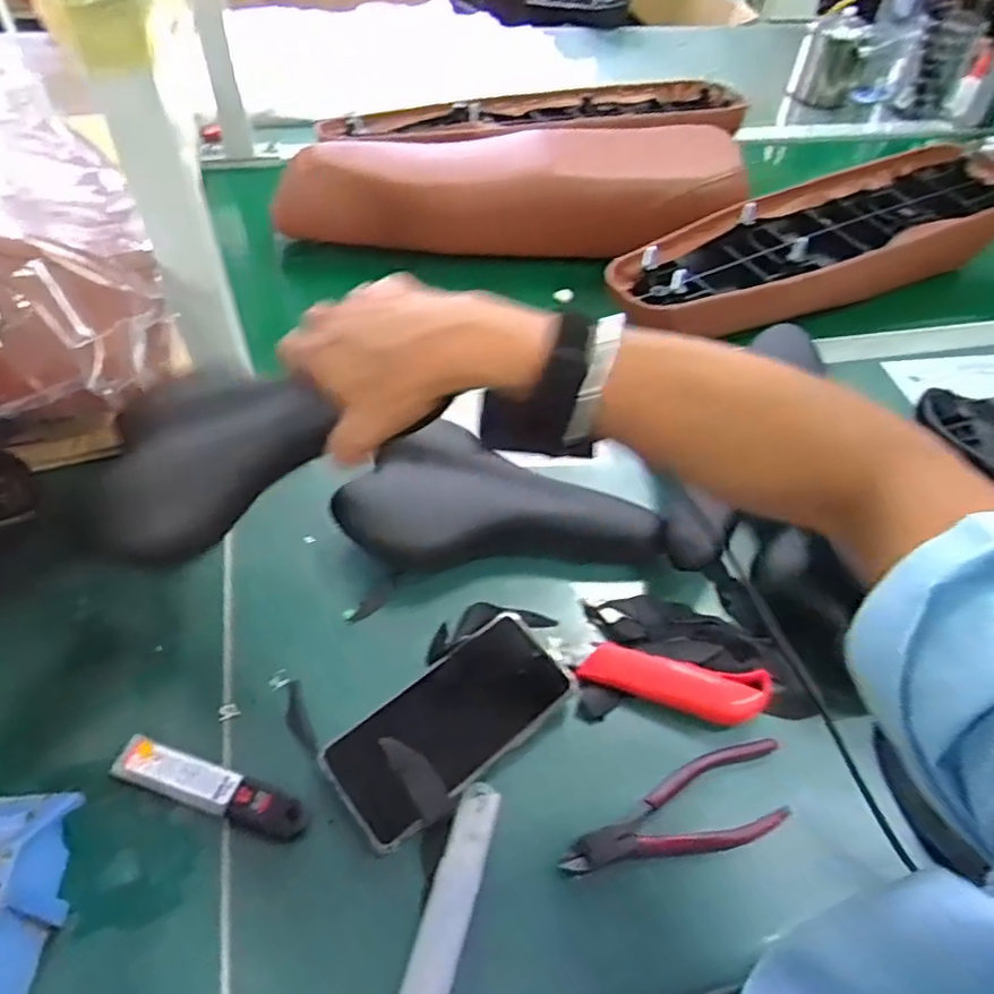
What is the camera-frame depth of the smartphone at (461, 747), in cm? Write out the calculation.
Edge pixels: (347, 809), (551, 654)
Real size across the line of sight ≈ 17.2 cm
Size in the image = √((551 - 347)² + (809 - 654)²) = 256 px
Focal length ≈ 700 px
Depth = focal length · real size / size in the image = 700 · 17.2 / 256 = 47.0 cm
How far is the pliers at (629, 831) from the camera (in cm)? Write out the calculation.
Edge pixels: (558, 863), (789, 815)
Real size across the line of sight ≈ 15.2 cm
Size in the image = √((789 - 558)² + (863 - 815)²) = 236 px
Depth = focal length · real size / size in the image = 700 · 15.2 / 236 = 45.1 cm
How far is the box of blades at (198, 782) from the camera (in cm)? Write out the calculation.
Edge pixels: (120, 753), (307, 828)
Real size across the line of sight ≈ 12.6 cm
Size in the image = √((307 - 120)² + (828 - 753)²) = 201 px
Depth = focal length · real size / size in the image = 700 · 12.6 / 201 = 43.9 cm
